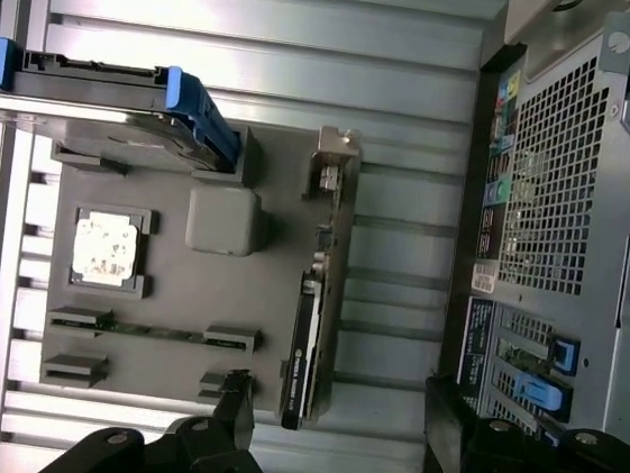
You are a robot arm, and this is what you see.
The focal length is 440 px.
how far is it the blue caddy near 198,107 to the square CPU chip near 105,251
17.1 cm
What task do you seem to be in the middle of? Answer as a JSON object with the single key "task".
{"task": "assembling or disassembling a desktop computer"}
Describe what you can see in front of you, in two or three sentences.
A grey fixture holding several computer parts sits on a ridged metal surface, including a drive with blue ends, a square metal-topped chip, a thin circuit stick and an upright expansion card. To the right is a metal computer case, with its rear ports and a perforated panel visible. Two black gripper fingers reach in from the bottom edge.
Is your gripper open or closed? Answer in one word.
Open
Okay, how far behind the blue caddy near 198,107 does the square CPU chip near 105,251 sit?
12.5 cm
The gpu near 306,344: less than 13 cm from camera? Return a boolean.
false
